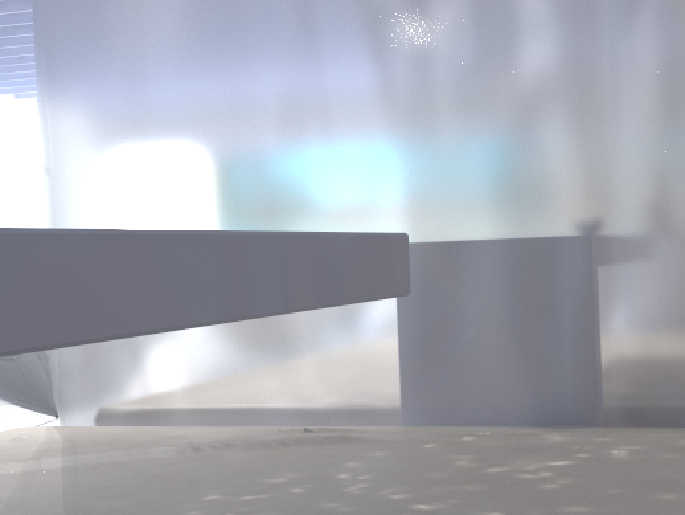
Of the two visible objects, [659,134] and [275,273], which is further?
[659,134]

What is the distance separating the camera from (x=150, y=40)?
2.61 m

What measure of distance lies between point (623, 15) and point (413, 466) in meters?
0.98

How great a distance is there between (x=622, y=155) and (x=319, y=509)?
3.39ft

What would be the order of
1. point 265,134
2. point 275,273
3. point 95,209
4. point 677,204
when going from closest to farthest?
point 275,273 < point 677,204 < point 265,134 < point 95,209

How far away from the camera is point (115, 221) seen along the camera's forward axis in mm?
2646

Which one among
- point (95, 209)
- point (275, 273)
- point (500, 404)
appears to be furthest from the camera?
point (95, 209)

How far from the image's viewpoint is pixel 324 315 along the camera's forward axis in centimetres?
246

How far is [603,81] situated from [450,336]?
0.59m

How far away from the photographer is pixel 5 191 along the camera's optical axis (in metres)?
12.2

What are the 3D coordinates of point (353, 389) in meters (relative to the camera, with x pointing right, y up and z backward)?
(0.02, -0.27, -2.40)

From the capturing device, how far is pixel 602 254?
7.43 ft

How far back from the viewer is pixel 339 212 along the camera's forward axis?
2.46 meters

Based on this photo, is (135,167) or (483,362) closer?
(483,362)

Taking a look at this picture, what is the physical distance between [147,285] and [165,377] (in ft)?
6.17

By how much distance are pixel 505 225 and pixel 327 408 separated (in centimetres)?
53

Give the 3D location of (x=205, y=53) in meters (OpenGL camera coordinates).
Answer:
(-0.29, 0.44, -2.55)

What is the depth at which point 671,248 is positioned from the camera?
2.17m

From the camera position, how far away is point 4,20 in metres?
8.57

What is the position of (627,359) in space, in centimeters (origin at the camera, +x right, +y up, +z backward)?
(55, -20, -224)

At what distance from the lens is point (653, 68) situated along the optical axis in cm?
219

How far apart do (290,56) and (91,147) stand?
51 cm

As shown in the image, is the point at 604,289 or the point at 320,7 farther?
the point at 320,7
